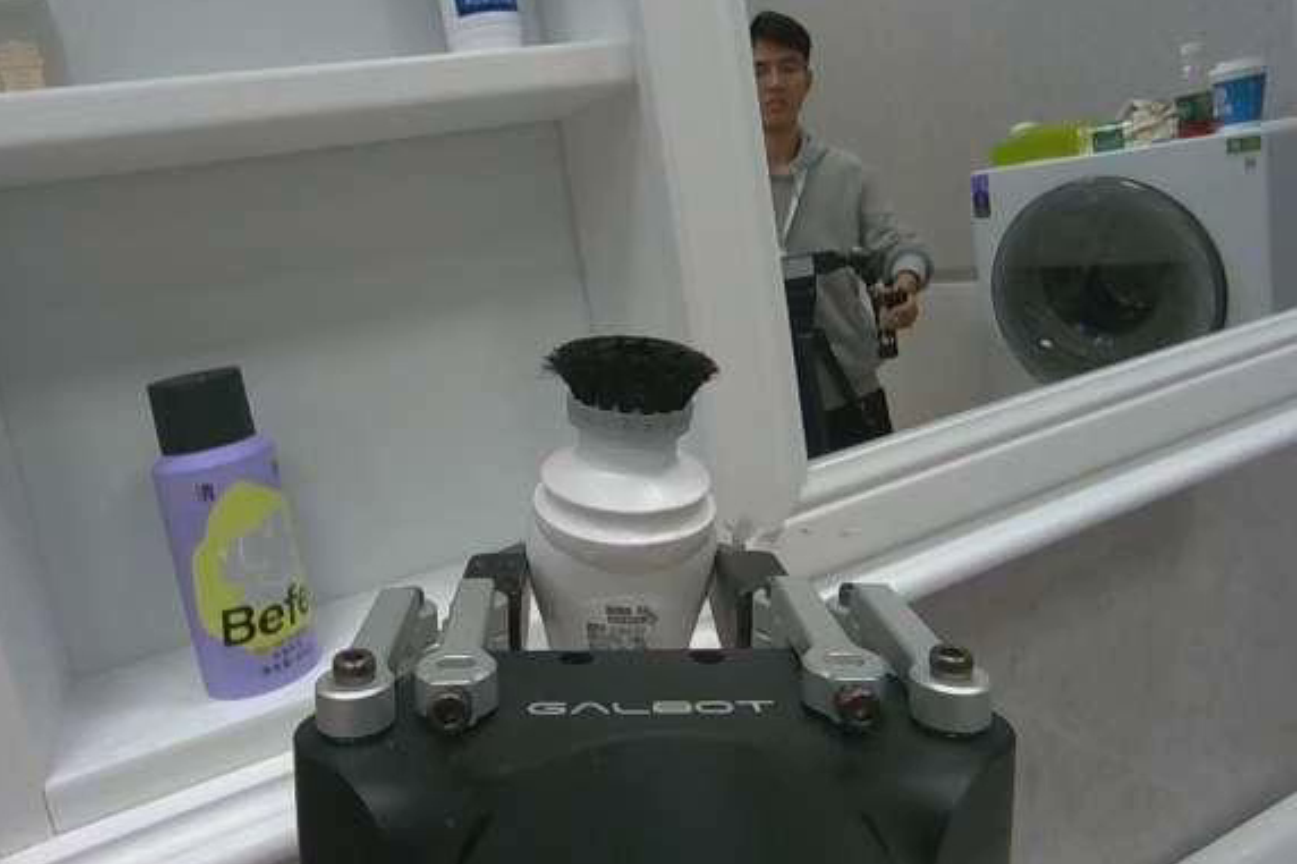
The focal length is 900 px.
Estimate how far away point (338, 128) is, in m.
0.366
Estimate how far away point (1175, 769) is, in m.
0.628
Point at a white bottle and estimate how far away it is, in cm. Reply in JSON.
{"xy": [622, 518], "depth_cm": 18.1}
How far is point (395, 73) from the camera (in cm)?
33.5
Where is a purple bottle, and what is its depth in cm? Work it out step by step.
Position in the image: (234, 538)
Opposite edges: (193, 376), (270, 691)
Size in the image = √((270 − 193)² + (691 − 376)²) = 324 px
True size ≈ 12.1 cm
Depth = focal length × true size / size in the image = 900 × 12.1 / 324 = 33.6 cm
